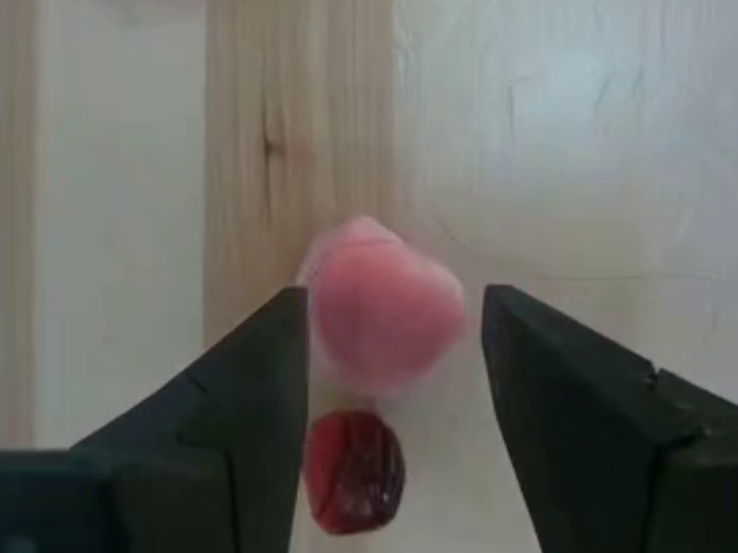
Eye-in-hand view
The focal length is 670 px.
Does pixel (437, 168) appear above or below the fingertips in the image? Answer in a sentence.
In the image, pixel (437, 168) is above the fingertips.
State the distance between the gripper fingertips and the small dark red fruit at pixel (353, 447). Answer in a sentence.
Distance is 35 millimeters.
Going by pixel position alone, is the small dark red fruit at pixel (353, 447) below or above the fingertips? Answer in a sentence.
The small dark red fruit at pixel (353, 447) appears below the fingertips in the 2D image.
